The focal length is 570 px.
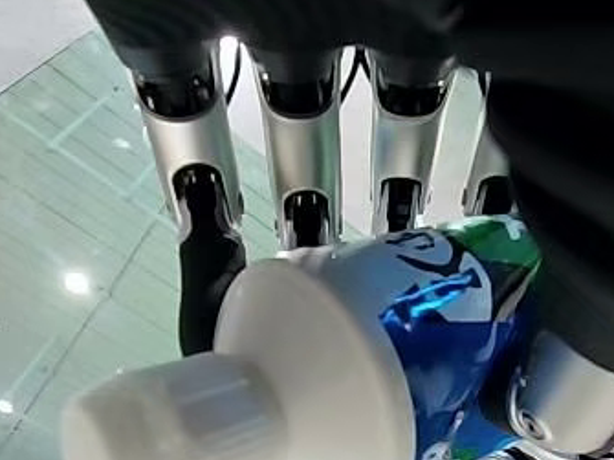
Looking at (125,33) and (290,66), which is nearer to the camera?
(125,33)

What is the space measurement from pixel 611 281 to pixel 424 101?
91 mm

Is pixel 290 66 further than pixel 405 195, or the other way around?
pixel 405 195

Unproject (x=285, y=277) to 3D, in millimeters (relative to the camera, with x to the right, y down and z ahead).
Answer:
(-4, 8, 93)

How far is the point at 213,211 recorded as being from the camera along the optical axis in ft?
0.472

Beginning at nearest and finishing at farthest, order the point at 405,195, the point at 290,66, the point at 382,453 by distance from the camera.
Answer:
the point at 382,453 → the point at 290,66 → the point at 405,195

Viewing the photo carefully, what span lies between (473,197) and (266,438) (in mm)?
80

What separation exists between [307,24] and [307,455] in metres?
0.062

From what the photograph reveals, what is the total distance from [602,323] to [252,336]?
2.13 inches

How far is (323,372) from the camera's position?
8.6cm

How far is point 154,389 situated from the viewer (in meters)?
0.084

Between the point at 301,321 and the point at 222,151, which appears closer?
the point at 301,321

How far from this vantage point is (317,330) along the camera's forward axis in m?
0.087

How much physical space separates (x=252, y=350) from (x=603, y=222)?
0.187 feet

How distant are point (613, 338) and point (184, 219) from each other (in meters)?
0.101

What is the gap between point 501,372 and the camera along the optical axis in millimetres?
96

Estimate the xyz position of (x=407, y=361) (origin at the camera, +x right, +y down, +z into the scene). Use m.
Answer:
(0.015, 0.020, 0.085)

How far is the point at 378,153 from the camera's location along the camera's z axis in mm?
162

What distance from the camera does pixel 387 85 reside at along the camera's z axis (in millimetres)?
147

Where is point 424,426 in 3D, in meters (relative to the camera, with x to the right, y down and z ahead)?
(0.018, 0.030, 0.084)

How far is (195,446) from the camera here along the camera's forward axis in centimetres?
8.1

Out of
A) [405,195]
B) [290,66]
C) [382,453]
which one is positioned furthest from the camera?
[405,195]

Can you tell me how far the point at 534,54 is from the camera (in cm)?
5.9
